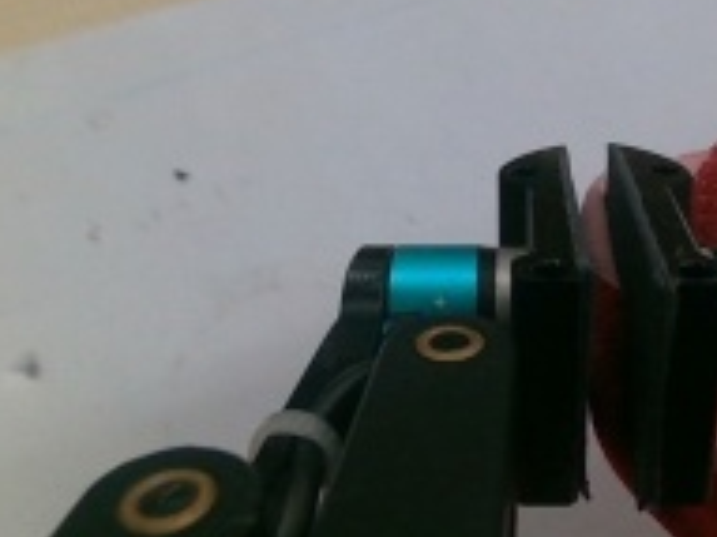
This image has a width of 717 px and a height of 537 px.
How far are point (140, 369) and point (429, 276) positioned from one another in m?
0.109

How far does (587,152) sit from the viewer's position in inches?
7.64

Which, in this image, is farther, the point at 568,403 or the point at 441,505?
the point at 568,403

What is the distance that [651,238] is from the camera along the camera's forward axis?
0.084 meters

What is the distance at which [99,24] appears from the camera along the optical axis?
24.2 cm

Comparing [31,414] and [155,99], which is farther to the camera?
[155,99]

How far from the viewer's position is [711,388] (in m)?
0.078

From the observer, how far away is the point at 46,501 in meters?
0.170

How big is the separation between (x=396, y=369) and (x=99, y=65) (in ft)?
0.588

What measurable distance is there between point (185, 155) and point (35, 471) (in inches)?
3.02

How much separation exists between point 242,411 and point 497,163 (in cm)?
8.1

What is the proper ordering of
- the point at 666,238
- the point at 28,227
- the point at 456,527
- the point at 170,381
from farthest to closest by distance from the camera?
the point at 28,227
the point at 170,381
the point at 666,238
the point at 456,527

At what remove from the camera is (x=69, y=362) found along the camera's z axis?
0.183 metres

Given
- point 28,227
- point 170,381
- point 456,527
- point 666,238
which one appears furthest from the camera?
point 28,227

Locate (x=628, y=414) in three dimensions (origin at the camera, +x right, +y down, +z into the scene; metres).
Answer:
(0.031, 0.017, 0.091)

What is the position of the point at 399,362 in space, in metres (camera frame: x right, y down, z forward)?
(0.004, 0.008, 0.071)

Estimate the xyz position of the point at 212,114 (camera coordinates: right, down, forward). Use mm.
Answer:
(-35, -39, 212)

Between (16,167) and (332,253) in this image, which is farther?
(16,167)

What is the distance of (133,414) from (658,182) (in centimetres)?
12.1

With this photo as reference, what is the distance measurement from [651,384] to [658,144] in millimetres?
125

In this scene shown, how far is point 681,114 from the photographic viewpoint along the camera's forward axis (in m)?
0.196

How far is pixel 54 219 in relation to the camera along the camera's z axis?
20.1 cm

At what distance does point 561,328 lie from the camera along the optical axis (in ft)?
0.265
